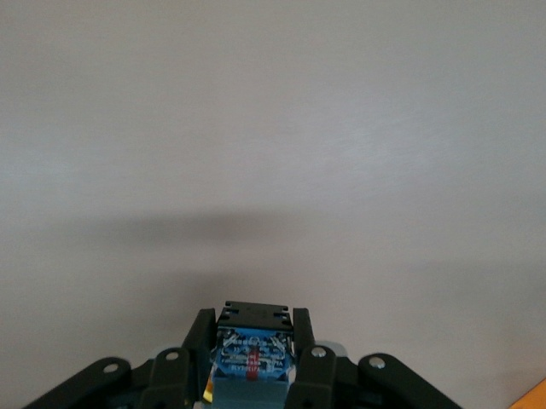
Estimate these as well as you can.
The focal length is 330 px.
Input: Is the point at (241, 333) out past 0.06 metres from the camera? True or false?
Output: true
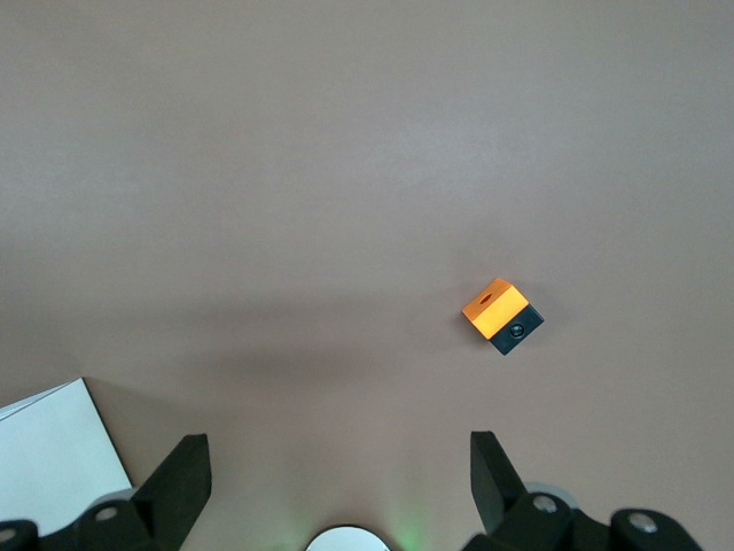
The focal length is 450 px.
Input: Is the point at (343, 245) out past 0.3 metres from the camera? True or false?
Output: true
